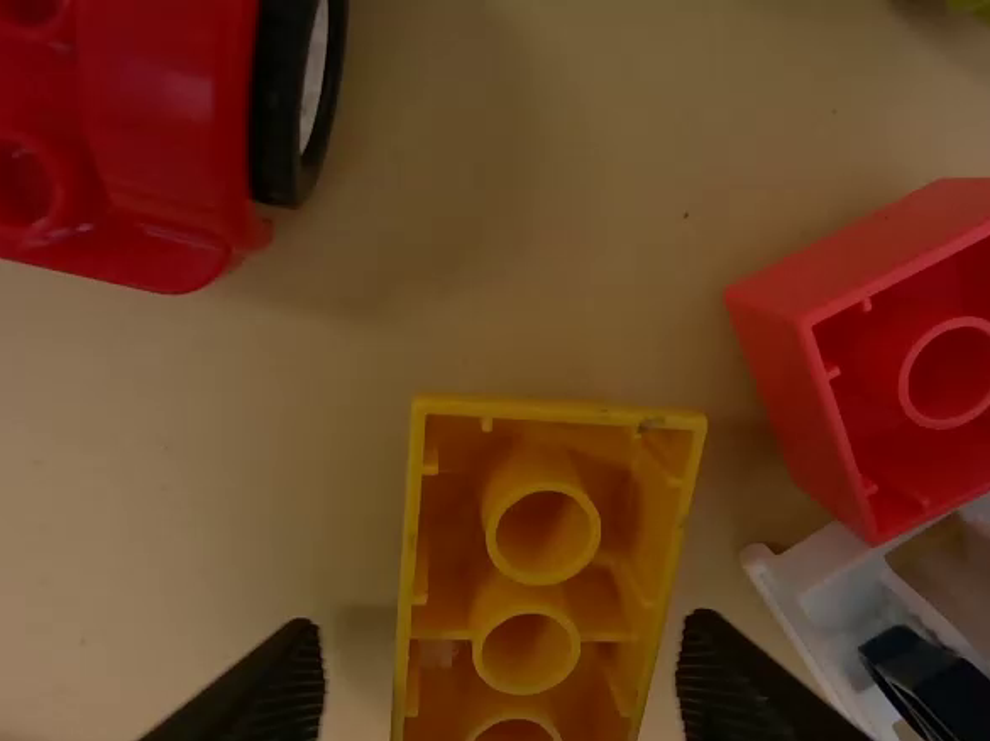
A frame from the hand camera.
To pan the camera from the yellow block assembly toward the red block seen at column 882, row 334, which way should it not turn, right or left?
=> Left
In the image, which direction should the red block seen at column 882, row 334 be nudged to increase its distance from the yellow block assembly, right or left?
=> Right
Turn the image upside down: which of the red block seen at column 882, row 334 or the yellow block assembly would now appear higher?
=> The yellow block assembly
